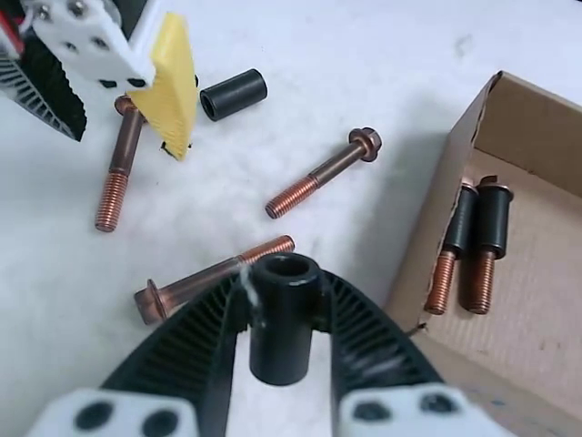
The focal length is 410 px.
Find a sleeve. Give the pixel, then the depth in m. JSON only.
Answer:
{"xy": [283, 320], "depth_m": 0.118}

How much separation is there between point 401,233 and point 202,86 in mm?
143

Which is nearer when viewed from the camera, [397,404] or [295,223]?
[397,404]

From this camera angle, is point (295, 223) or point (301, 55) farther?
point (301, 55)

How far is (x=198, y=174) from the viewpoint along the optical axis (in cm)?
21.4

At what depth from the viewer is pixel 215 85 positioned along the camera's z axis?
226 mm

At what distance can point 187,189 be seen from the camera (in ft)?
0.69

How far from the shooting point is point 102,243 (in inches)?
7.49

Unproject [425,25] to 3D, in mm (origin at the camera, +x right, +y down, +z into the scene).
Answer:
(95, -145, 310)

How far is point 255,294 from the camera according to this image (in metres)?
0.12

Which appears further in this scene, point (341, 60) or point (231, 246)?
point (341, 60)

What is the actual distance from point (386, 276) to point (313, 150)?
0.269ft

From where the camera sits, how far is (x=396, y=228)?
0.730 ft

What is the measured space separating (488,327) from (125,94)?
227mm

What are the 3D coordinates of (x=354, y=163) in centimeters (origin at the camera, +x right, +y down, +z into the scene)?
(3.2, -3.2, 23.7)

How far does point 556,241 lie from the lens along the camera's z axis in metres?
0.24

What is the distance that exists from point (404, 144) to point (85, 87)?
185mm

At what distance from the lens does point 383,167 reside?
24.0 cm
